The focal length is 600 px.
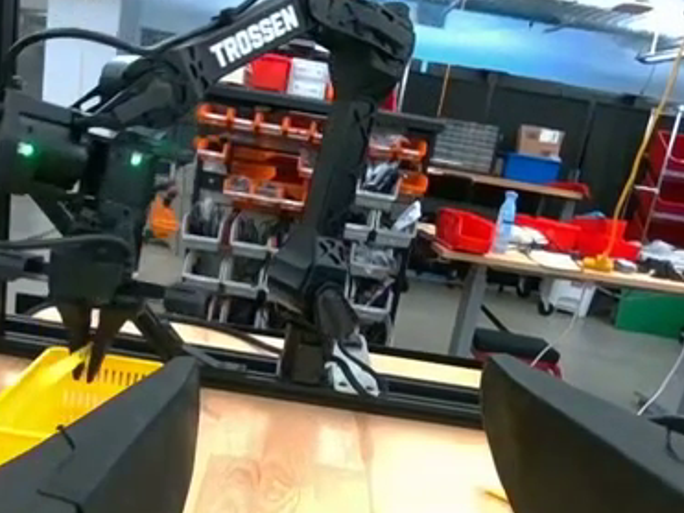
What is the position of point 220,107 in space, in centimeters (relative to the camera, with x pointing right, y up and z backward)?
(-47.2, 57.0, -226.8)

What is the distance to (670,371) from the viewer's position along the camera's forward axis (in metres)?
3.22

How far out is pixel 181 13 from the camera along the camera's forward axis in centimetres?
477.2

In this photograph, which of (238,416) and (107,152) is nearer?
(107,152)

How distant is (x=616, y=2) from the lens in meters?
4.57

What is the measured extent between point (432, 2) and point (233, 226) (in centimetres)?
329.6

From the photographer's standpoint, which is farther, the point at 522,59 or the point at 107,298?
the point at 522,59

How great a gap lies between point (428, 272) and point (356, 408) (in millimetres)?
4065

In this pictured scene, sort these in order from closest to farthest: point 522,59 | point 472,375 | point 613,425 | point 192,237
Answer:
point 613,425 → point 472,375 → point 192,237 → point 522,59

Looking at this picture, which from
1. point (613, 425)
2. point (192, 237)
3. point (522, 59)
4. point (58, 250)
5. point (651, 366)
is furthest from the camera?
point (522, 59)

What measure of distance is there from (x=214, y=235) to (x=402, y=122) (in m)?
0.83

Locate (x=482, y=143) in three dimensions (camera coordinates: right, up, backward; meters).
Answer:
(0.880, 0.721, -3.924)

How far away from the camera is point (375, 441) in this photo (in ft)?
1.93

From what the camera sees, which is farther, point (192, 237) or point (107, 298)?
point (192, 237)

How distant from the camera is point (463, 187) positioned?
3930 millimetres

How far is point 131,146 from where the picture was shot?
46.1 cm

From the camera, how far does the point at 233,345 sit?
0.74m

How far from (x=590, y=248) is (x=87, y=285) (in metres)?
2.38

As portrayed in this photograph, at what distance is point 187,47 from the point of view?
0.48 meters

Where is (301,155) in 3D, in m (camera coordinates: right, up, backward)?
(-0.157, 0.374, -2.230)

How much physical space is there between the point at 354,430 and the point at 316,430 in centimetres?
4.2

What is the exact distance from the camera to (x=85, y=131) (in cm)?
44.7

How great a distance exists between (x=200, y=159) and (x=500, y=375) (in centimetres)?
230.7
